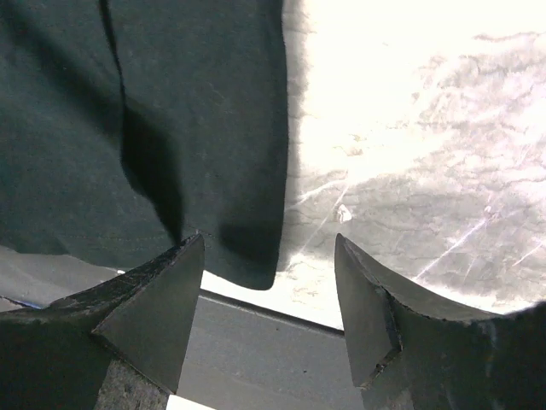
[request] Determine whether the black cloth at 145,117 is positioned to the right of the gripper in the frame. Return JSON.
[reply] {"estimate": false}
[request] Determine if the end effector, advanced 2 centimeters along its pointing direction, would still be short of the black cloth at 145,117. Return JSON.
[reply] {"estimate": true}
